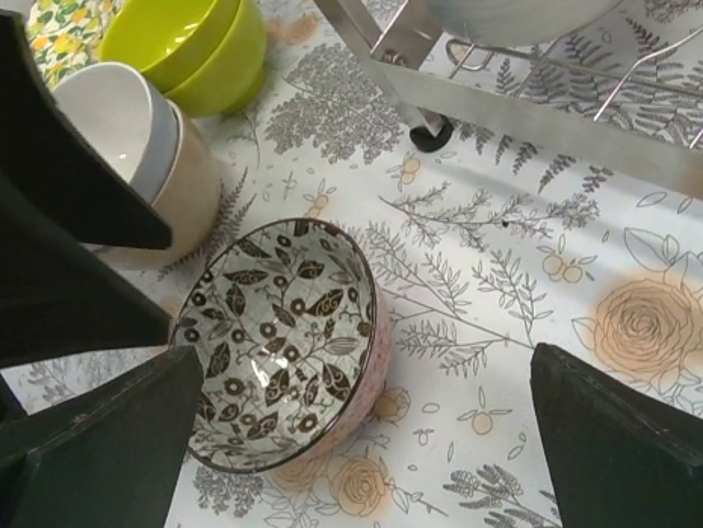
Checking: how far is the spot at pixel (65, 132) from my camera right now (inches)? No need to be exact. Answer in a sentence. Measured from the camera, the spot at pixel (65, 132) is 11 in away.
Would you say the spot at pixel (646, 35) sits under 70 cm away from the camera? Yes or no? Yes.
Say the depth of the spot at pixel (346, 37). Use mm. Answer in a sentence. In camera coordinates, the spot at pixel (346, 37) has a depth of 271 mm.
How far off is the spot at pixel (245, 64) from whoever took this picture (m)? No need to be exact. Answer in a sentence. The camera sees the spot at pixel (245, 64) at a depth of 0.41 m.
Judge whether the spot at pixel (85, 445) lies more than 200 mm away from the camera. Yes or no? No.
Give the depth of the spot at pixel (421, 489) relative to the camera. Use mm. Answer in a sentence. From where the picture was taken, the spot at pixel (421, 489) is about 252 mm away.
